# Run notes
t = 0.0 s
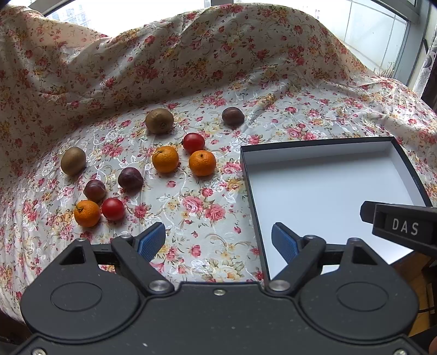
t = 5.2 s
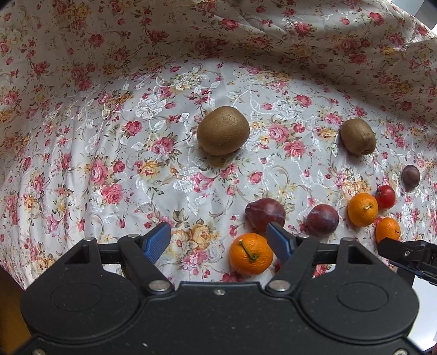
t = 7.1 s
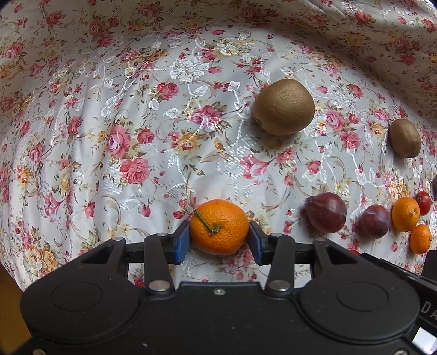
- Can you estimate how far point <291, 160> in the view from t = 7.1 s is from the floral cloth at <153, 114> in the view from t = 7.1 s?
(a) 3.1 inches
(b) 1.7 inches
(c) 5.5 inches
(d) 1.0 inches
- (c)
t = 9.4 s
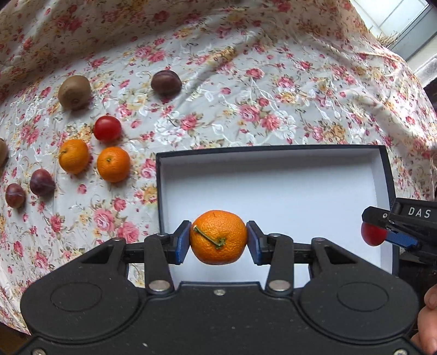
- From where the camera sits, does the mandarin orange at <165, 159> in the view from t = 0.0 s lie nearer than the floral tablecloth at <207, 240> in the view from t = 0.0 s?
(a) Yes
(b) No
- (b)
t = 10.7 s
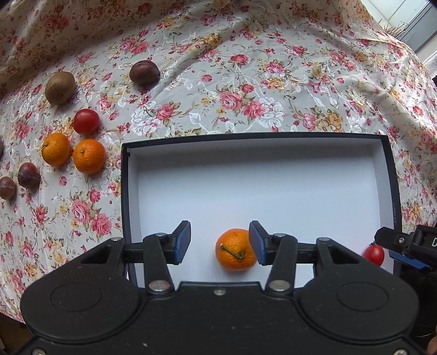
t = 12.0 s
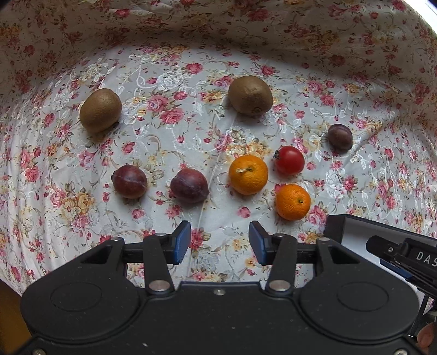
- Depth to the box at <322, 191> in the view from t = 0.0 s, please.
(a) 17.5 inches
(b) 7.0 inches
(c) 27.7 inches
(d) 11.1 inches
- (d)
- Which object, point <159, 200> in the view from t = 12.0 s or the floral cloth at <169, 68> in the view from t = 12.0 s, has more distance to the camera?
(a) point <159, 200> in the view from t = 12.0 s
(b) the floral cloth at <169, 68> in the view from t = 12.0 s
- (b)
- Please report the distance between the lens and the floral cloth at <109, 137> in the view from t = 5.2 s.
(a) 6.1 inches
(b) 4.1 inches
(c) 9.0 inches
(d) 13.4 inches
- (c)
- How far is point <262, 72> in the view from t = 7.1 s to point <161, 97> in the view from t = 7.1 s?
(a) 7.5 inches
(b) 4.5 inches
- (b)
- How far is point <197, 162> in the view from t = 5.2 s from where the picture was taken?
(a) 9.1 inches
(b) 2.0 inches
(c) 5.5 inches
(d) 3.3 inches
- (a)
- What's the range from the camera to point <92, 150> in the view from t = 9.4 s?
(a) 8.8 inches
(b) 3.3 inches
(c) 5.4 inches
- (a)
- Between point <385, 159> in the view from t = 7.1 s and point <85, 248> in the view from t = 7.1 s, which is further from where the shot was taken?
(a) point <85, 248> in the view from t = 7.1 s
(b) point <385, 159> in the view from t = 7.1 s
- (b)
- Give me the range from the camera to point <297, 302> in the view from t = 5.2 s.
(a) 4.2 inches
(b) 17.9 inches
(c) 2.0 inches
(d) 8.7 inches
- (c)
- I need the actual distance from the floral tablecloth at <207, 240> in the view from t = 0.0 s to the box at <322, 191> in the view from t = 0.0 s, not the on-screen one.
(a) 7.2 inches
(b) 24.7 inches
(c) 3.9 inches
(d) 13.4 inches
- (a)
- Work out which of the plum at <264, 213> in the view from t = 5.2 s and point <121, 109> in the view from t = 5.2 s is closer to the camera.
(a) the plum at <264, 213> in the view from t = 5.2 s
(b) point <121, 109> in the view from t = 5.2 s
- (a)
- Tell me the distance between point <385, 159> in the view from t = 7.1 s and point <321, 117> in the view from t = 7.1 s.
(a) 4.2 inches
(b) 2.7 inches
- (a)
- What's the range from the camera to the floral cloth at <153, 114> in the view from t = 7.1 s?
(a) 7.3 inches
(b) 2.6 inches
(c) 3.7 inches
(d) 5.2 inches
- (a)
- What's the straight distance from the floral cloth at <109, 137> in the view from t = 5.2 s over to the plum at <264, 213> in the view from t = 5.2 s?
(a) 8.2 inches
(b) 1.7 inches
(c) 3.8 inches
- (a)
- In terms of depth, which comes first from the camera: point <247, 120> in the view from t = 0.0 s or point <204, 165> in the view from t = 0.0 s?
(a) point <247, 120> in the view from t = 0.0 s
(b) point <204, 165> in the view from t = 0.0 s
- (b)
